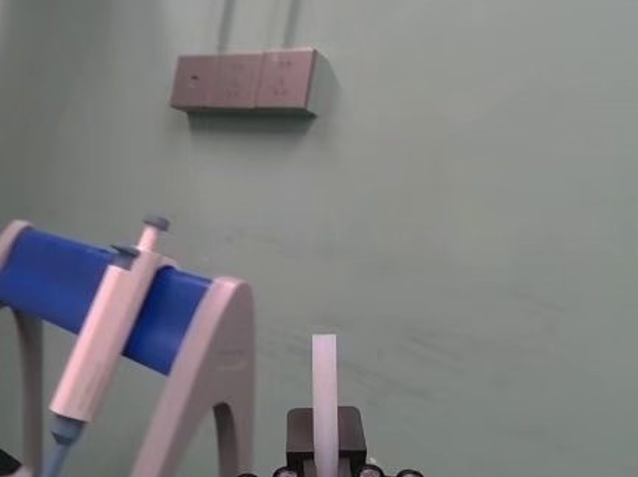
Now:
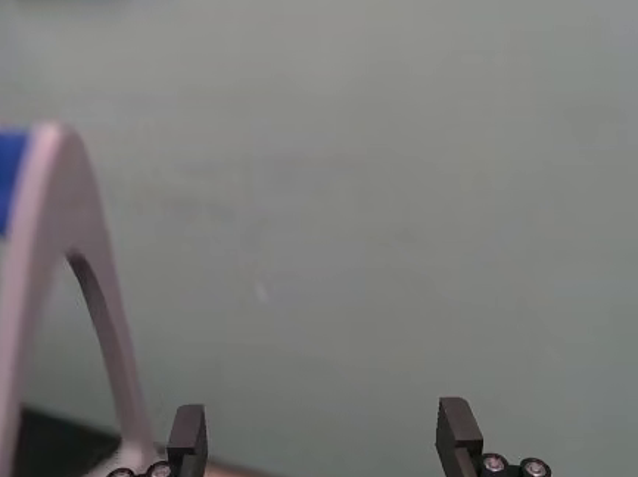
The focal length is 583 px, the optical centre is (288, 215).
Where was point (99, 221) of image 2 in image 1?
[251, 374]
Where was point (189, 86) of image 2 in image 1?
[335, 239]
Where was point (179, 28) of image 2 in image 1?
[335, 186]
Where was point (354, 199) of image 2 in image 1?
[489, 384]
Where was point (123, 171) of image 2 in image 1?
[256, 308]
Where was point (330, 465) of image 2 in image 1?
out of view
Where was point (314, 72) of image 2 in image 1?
[463, 248]
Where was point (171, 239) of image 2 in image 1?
[290, 385]
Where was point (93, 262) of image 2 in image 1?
[237, 414]
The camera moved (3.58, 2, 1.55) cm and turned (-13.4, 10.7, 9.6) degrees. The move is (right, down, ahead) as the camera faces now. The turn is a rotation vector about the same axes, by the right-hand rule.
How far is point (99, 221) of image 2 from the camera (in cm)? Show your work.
Match in image 1: (251, 374)
Lens distortion: small
With the camera's turn undone = (251, 374) rotated by (13.4, -10.7, -9.6) degrees = (158, 249)
Parallax in x = 158 - 99 = 59 px
Pixels from centre = 158 - 288 = -130 px
Depth = (focal length * move right - pixels from centre * move ahead) / parallax = (583 * 3.58 - (-130) * 1.55) / 59 = (2087.14 - (-201.5)) / 59 = 2288.64 / 59 = 38.8 cm
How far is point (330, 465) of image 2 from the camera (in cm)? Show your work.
Match in image 1: out of view, so can't triangulate
Estimated depth: about 75.4 cm
